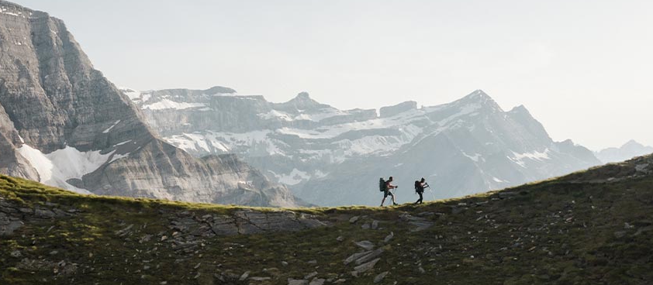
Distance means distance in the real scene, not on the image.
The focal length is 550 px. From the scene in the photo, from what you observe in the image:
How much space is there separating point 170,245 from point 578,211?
25.2 meters

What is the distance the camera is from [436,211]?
1534 inches

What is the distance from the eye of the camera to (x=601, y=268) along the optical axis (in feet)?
82.0

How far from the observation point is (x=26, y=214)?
36150 mm

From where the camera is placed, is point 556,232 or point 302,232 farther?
point 302,232

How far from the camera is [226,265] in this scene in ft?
104

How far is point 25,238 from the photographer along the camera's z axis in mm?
33184

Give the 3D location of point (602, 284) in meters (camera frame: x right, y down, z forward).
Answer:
(12.01, 6.18, 23.61)

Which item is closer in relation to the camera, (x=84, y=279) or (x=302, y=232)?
(x=84, y=279)

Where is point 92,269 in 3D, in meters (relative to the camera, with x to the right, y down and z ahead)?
(-12.97, 7.04, 30.68)

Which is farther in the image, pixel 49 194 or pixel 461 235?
pixel 49 194

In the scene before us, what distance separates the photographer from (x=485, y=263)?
2871 cm

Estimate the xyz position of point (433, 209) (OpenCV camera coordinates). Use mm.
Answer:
(7673, 4824, 39302)

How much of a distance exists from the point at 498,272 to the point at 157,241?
811 inches

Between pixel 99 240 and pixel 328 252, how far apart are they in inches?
556

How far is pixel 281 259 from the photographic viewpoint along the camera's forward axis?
32649mm

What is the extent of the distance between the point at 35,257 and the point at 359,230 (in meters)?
19.4

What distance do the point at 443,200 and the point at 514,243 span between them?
34.8ft

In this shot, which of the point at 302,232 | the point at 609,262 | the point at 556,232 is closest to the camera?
the point at 609,262

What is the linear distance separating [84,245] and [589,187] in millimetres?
32752

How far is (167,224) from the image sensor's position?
3714 cm

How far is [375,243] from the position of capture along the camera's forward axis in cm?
3395

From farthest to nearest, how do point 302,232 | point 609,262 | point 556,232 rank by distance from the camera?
point 302,232, point 556,232, point 609,262
